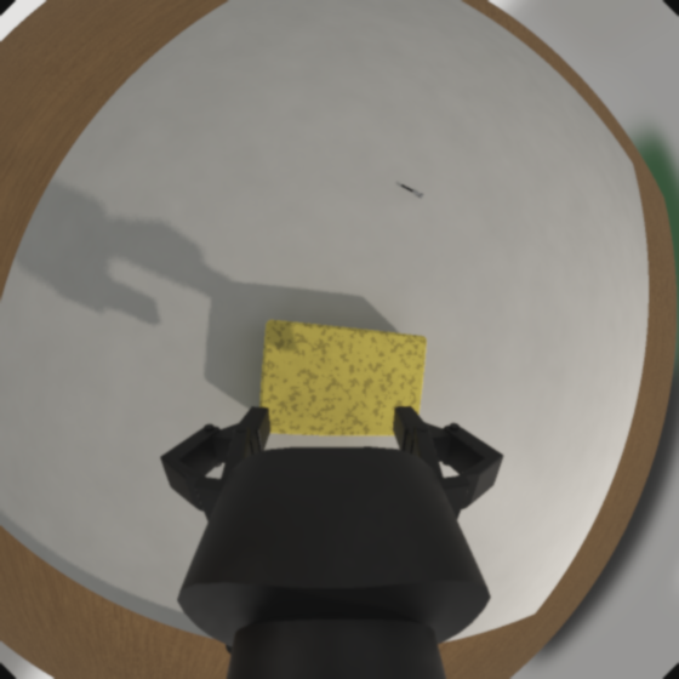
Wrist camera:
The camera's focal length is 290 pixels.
- From the wrist camera's point of view, how high or low is the sponge relative to the gripper's aim?
- 0.5 cm up.
- From the wrist camera's point of view, how high or low is the spot at pixel column 439, row 167 relative to the gripper's aim?
- 18.4 cm up.
- From the wrist camera's point of view, how high or low is the spot at pixel column 313, row 32 relative to the gripper's aim?
- 39.6 cm up.
- From the wrist camera's point of view, how high or low is the spot at pixel column 160, row 283 relative to the gripper's aim?
- 7.1 cm up.
- With respect to the gripper, is the spot at pixel column 313, row 32 located on the left or on the right?
- Left.
